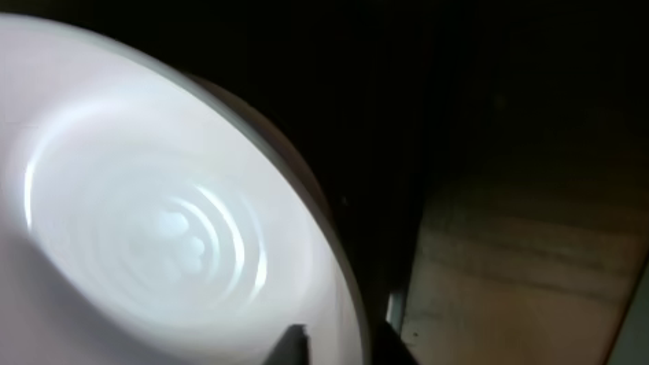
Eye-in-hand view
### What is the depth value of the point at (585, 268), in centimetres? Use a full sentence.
The range from the camera to the point at (585, 268) is 11.7 cm.

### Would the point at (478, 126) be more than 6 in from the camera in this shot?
nope

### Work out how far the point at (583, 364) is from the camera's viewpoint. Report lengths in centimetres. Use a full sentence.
In this image, the depth of the point at (583, 364) is roughly 12.5 cm.

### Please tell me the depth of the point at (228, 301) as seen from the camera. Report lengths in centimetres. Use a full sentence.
The point at (228, 301) has a depth from the camera of 13.5 cm.

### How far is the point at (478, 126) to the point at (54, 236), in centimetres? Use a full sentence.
Between the point at (478, 126) and the point at (54, 236), the distance is 12.7 cm.

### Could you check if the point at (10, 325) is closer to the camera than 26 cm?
yep

